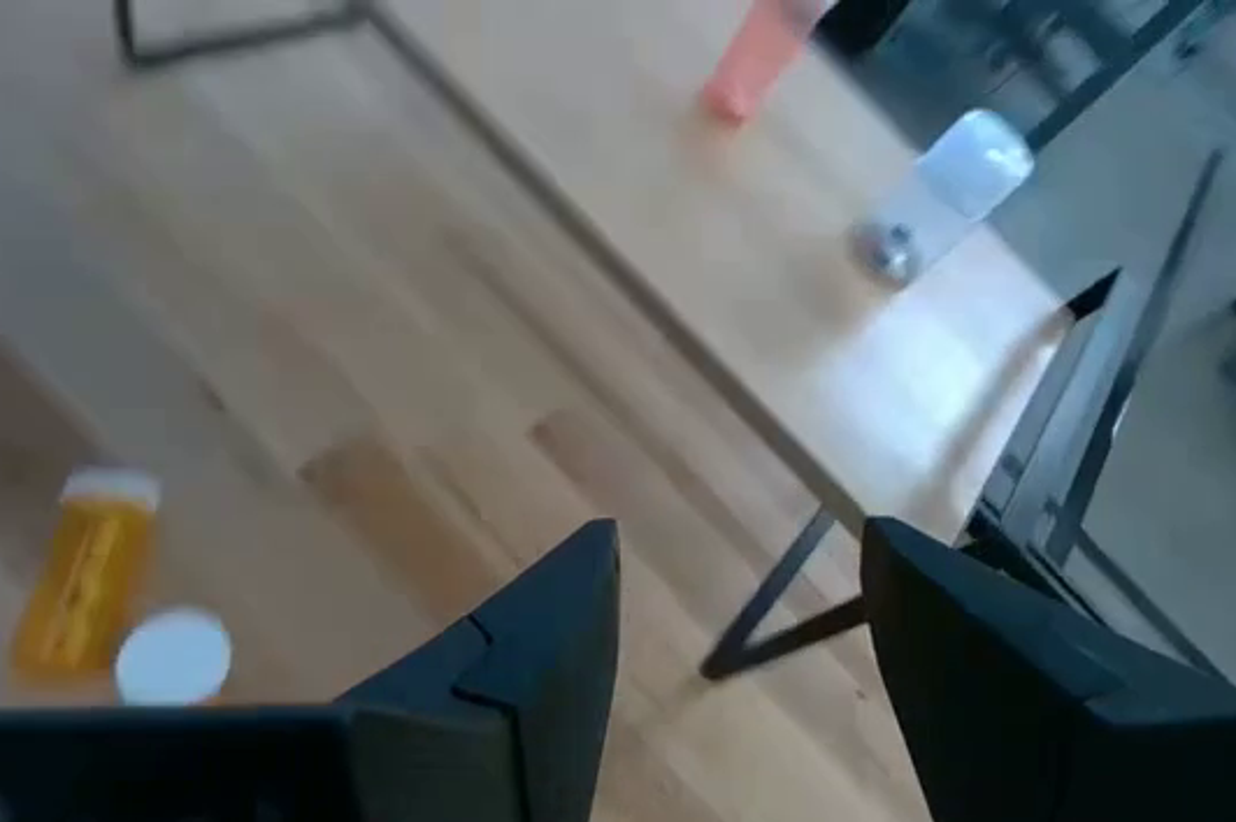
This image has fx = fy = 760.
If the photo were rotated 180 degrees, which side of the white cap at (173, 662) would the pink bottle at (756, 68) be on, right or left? left
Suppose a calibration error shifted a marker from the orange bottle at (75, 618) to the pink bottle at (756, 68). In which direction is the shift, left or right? right
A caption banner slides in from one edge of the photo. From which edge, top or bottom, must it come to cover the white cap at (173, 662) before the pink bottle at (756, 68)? bottom
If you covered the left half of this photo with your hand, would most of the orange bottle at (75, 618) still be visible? no
